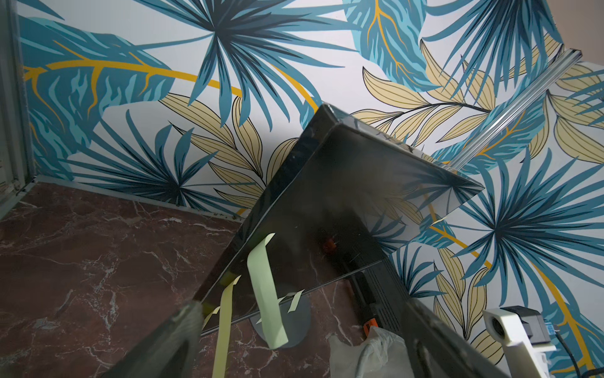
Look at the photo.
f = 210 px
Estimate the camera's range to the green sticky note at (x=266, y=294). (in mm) 144 mm or so.
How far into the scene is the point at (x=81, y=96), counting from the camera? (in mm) Approximately 445 mm.
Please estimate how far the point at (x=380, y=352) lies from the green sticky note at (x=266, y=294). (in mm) Estimated: 328 mm.
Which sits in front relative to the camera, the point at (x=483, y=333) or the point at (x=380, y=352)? I'd say the point at (x=380, y=352).
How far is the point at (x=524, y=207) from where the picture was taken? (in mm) It's 653 mm away.
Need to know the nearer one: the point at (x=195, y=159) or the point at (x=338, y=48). The point at (x=338, y=48) is nearer the lens.
